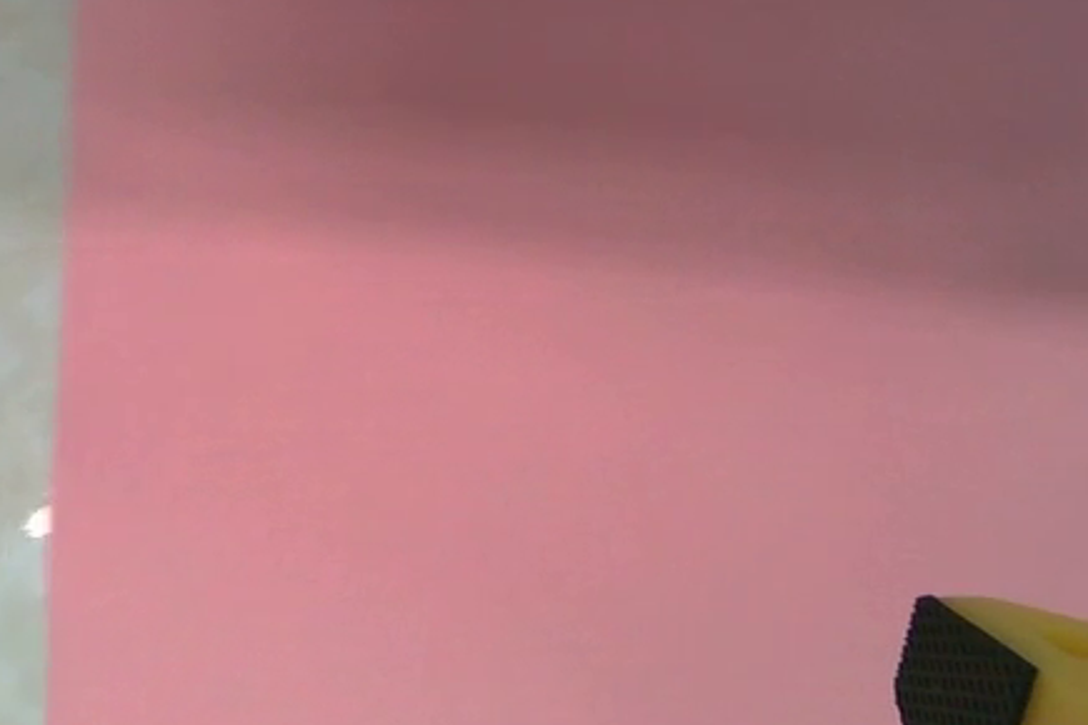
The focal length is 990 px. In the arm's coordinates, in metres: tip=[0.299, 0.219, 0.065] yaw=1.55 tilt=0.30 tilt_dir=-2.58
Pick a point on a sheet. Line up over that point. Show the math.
Sheet: at (629, 391)
Spot straight below the gripper: (494, 429)
Offset right in the image ≈ 0.020 m
Offset up in the image ≈ 0.006 m
Image right, in the arm's axes = (cos(yaw), sin(yaw)) = (cos(1.55), sin(1.55)) = (0.021, 1.000)
Image up, in the arm's axes = (-sin(yaw), cos(yaw)) = (-1.000, 0.021)
Move = offset right × image right + offset up × image up = 0.020 × (0.021, 1.000) + 0.006 × (-1.000, 0.021) = (-0.006, 0.020) m
New position = tip + move = (0.299, 0.219) + (-0.006, 0.020) = (0.293, 0.239) m
Distance to move = √((-0.006)² + 0.020²) = 0.021 m
Already lined up (within 0.02 m)? 0.021 ≥ 0.02, so no
